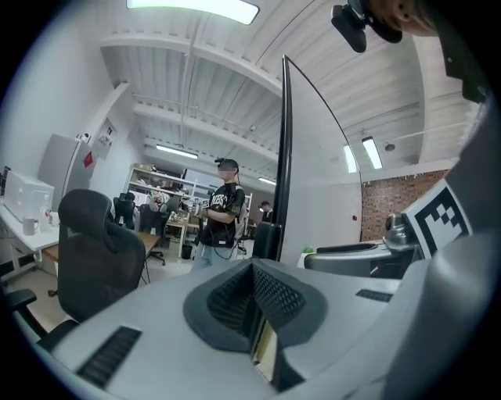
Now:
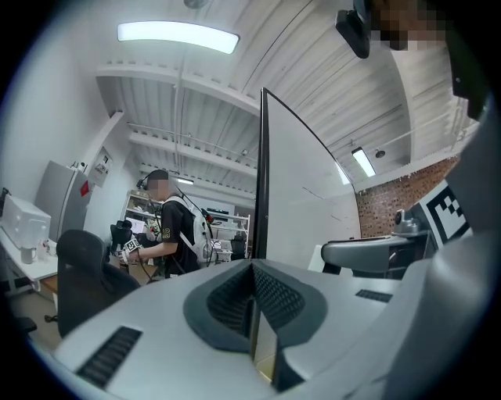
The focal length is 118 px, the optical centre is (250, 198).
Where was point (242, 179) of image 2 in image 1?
[247, 156]
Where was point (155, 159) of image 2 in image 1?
[159, 132]
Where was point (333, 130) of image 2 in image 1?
[346, 115]
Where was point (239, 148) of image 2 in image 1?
[247, 123]
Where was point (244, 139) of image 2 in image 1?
[253, 114]
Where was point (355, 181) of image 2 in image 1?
[361, 171]
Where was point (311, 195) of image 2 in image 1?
[326, 157]
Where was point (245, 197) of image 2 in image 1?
[248, 175]
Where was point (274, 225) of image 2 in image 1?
[297, 165]
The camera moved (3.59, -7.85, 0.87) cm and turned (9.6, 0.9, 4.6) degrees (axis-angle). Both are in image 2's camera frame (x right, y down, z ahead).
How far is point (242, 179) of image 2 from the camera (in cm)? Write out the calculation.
Match in image 1: (247, 156)
Lens distortion: small
Without the rotation = (247, 156) rotated by (-9.6, -0.9, -4.6) degrees = (243, 178)
Parallax in x = 243 - 242 = 1 px, too small to triangulate
Depth by eye ≈ 388.3 cm
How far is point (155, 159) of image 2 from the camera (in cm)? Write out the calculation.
Match in image 1: (159, 132)
Lens distortion: too large to triangulate
Depth by eye ≈ 291.9 cm
